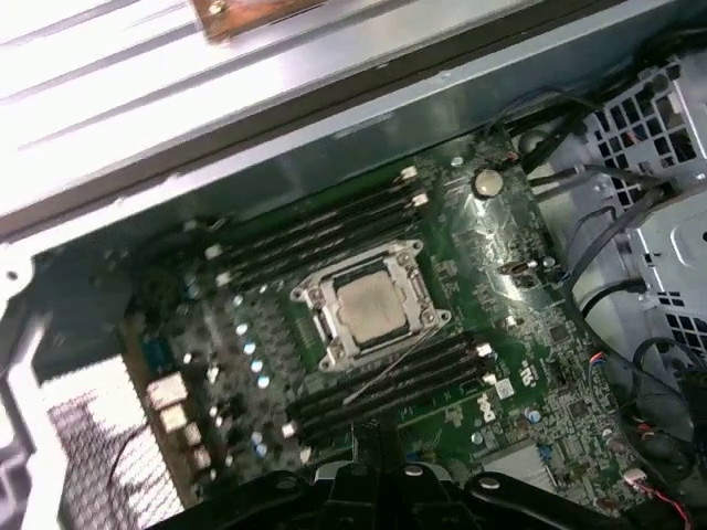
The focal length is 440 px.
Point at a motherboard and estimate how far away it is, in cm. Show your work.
Location: (396, 293)
Opposite edges: (160, 442), (566, 316)
Apparent size = √((566 − 160)² + (442 − 316)²) = 425 px
Actual size ≈ 30.0 cm
Depth = focal length × actual size ÷ apparent size = 440 × 30.0 ÷ 425 = 31.1 cm
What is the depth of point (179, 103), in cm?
34.2
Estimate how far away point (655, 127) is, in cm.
27.2
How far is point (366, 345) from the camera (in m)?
0.317
